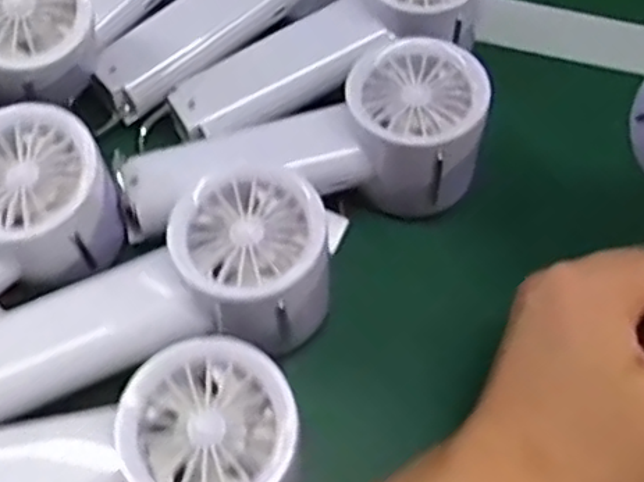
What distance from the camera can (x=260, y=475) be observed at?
0.274 metres

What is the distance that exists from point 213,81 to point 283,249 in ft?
0.875

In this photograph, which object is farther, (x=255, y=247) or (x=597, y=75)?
(x=597, y=75)

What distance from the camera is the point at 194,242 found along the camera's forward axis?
32.2 centimetres

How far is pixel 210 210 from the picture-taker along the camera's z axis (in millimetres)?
324

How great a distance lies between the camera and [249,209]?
1.079ft

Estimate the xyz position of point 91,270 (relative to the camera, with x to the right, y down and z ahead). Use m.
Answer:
(-0.103, 0.013, 0.345)

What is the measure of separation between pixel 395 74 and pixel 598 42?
18.7 cm

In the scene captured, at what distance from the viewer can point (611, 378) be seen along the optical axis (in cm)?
27.0

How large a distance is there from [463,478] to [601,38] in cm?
31.6

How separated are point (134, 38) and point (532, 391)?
25.0cm

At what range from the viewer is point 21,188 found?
316 millimetres

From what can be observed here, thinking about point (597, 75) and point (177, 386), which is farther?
point (597, 75)

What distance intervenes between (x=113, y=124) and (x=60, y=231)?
95 mm

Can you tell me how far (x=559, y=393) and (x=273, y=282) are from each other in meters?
0.109

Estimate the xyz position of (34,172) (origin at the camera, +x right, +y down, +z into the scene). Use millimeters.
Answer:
(-119, -28, 319)

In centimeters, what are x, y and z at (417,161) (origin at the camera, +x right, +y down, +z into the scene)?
(4.1, -3.6, 35.6)

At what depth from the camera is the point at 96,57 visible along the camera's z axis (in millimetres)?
388

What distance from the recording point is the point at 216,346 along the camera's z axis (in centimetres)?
29.1

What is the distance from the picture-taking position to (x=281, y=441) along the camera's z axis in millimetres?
277
